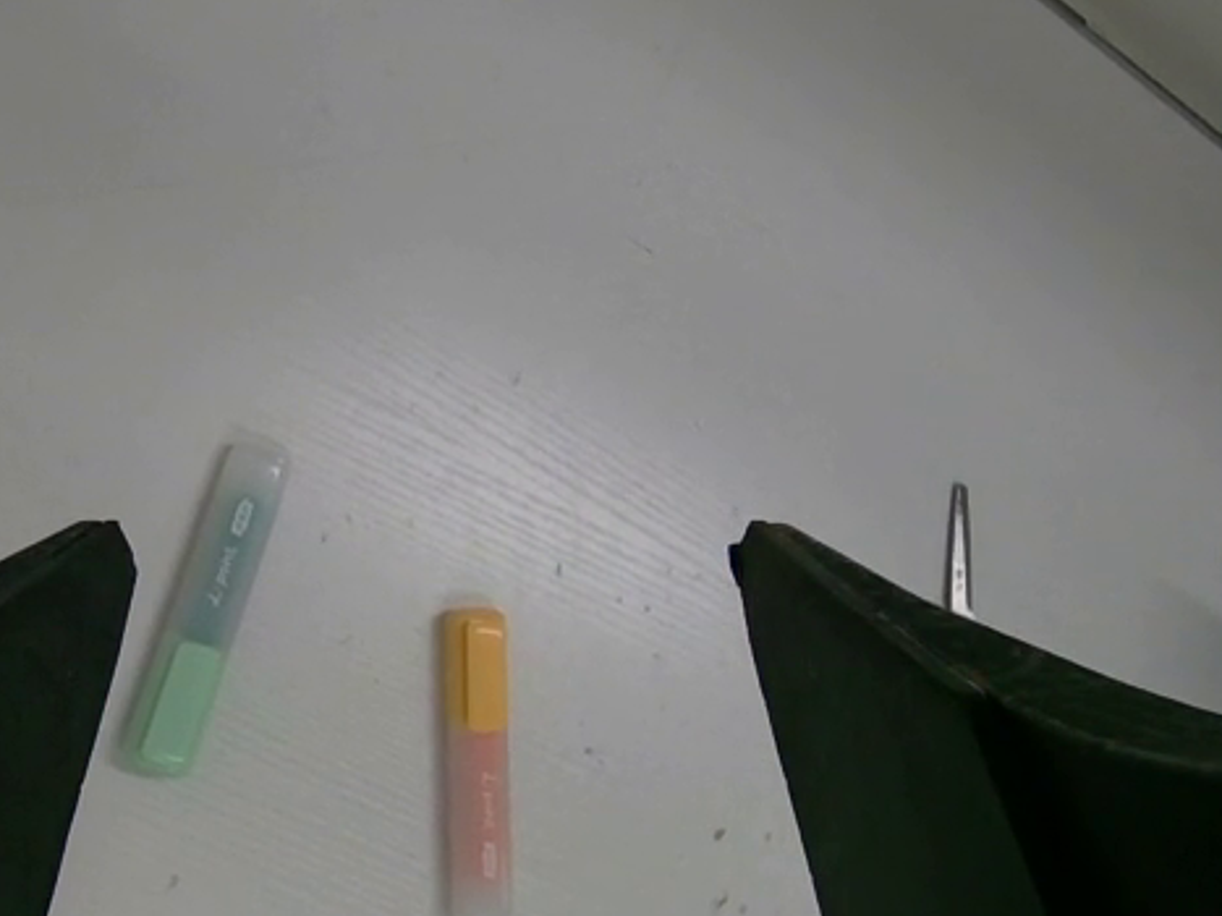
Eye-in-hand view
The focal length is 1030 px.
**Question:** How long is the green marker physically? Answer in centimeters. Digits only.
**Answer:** 11.9

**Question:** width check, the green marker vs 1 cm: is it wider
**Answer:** Yes.

